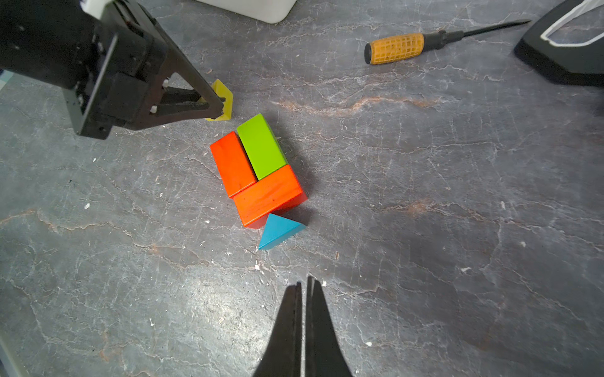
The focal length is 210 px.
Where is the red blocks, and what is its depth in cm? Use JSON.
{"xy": [233, 163], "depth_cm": 20.5}
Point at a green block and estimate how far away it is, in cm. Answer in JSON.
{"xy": [262, 147], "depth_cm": 20.4}
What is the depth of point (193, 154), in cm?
25.4
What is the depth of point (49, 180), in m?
0.29
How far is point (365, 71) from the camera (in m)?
0.24
